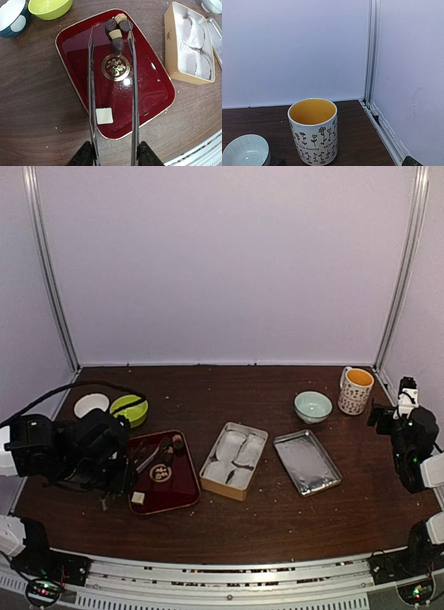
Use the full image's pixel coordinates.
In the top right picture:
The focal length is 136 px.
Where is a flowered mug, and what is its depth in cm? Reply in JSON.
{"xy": [314, 131], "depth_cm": 20.1}
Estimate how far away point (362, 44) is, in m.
0.46
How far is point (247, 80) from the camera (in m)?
0.42
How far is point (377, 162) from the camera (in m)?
0.26
